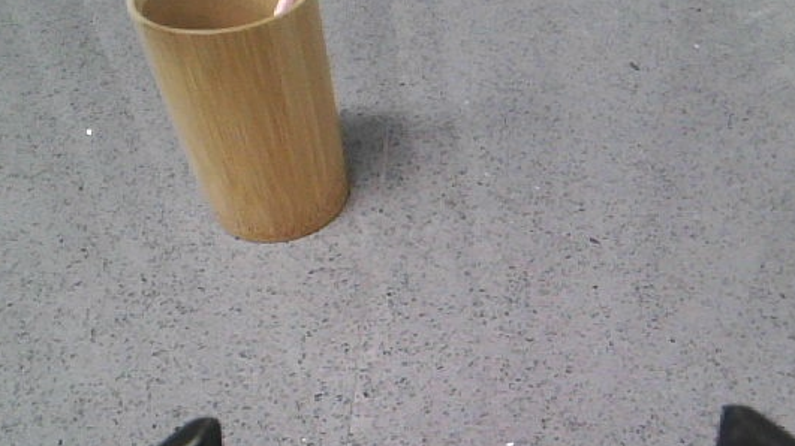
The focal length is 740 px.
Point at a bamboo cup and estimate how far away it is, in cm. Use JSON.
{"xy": [241, 74], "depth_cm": 32.5}
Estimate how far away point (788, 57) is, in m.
0.522
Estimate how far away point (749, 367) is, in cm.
34.8
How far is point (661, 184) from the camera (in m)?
0.435
